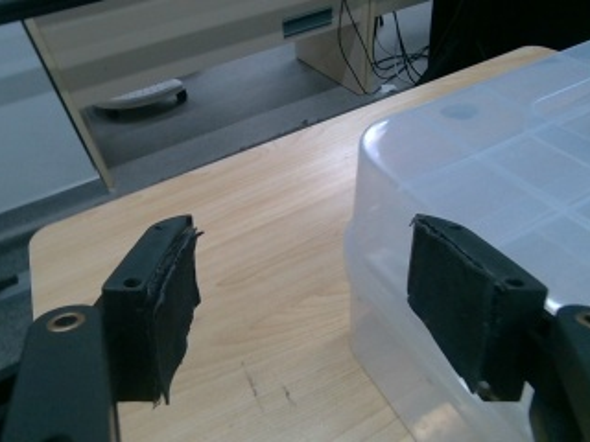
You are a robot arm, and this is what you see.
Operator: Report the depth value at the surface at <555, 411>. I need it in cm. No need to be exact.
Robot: About 7 cm
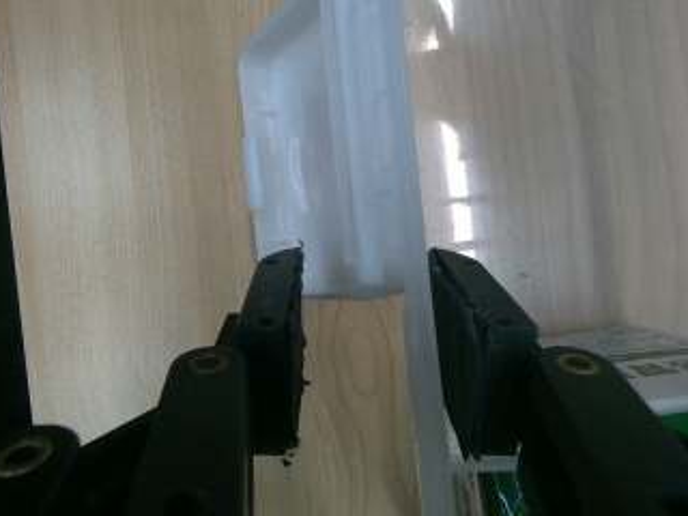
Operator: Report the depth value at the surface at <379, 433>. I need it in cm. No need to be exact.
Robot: About 17 cm
